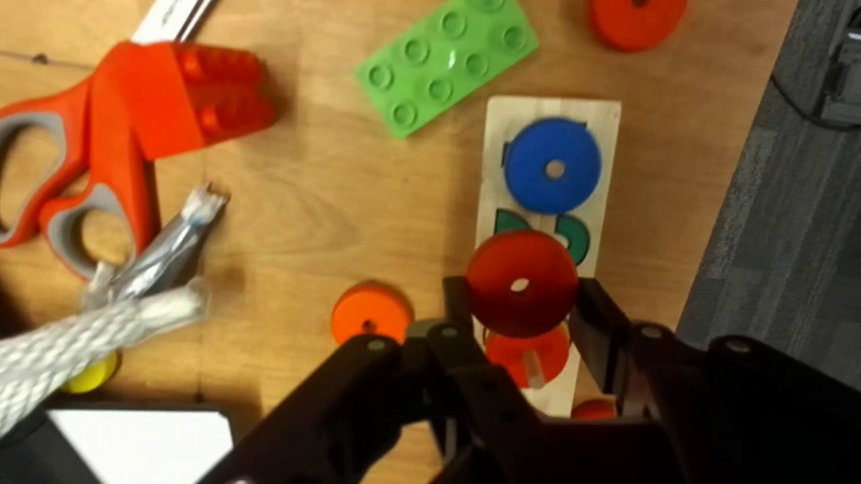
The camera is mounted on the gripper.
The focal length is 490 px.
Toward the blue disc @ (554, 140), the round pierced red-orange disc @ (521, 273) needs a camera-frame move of 1.9 centimeters right, 5.0 centimeters up and 3.4 centimeters forward.
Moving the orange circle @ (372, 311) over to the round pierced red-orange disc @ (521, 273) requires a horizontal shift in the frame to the right.
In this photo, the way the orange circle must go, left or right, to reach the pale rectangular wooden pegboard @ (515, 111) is right.
